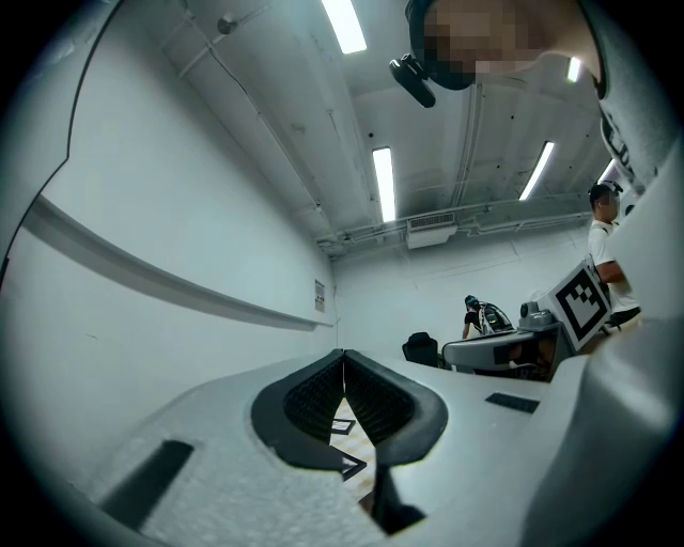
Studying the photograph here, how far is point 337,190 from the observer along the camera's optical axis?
7.842 feet

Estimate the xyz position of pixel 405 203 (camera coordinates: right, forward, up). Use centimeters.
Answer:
(119.5, 278.5, 127.7)

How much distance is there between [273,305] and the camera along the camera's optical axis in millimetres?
1636

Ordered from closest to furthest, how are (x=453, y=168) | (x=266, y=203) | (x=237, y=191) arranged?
(x=237, y=191) → (x=266, y=203) → (x=453, y=168)

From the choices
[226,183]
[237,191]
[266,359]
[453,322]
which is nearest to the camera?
[226,183]

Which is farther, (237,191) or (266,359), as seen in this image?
(266,359)

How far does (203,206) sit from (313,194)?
1.482m

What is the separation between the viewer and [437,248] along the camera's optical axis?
318.4cm

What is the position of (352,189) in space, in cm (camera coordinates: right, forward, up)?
(16.2, 239.2, 129.8)

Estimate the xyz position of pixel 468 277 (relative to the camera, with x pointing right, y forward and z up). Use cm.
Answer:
(257.2, 278.4, -12.2)

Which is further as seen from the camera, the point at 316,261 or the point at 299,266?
the point at 316,261

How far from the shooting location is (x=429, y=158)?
1.964 meters

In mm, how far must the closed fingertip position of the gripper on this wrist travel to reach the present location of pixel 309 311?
2366

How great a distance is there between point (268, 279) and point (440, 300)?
299.1 cm

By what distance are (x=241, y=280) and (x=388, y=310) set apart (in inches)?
102.61

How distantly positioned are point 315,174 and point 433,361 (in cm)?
314.5

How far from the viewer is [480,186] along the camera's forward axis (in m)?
2.310

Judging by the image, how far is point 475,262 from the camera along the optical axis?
111.58 inches

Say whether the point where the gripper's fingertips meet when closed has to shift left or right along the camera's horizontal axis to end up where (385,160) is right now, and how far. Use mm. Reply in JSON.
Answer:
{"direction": "right", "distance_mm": 455}

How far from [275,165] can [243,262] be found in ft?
4.252

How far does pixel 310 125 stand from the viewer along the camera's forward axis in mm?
1479

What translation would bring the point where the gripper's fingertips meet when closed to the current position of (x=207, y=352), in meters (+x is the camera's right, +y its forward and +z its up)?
(-1.037, 0.840, -0.569)

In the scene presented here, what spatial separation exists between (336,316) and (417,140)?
3345 mm

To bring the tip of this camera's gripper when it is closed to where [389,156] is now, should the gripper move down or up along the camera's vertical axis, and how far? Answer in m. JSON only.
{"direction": "up", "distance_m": 1.260}

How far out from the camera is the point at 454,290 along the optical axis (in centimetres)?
279.8

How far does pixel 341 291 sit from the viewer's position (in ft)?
11.311

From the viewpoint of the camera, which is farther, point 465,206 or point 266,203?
point 465,206
